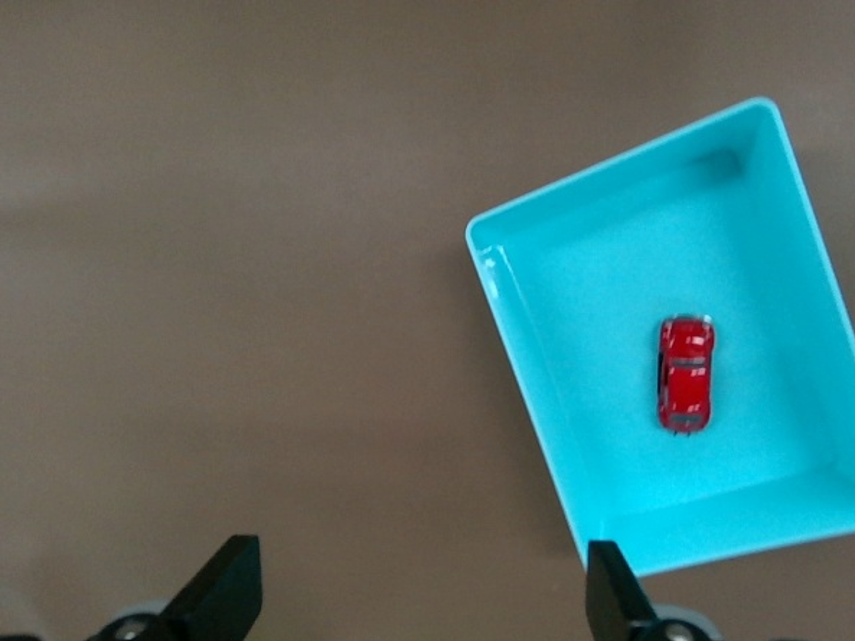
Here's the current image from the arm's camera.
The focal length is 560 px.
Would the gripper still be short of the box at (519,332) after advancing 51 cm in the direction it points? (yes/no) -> no
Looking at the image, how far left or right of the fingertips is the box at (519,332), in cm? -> The left-right offset of the box at (519,332) with respect to the end effector is 6.4 cm right.
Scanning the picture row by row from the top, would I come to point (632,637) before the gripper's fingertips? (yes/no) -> No.
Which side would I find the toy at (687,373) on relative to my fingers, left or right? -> Relative to the gripper, the toy at (687,373) is on the right.
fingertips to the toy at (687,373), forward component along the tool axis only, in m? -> The approach-axis offset between the TCP and the toy at (687,373) is 0.322 m.
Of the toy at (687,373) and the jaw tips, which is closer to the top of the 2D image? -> The toy at (687,373) is closer to the top edge than the jaw tips.
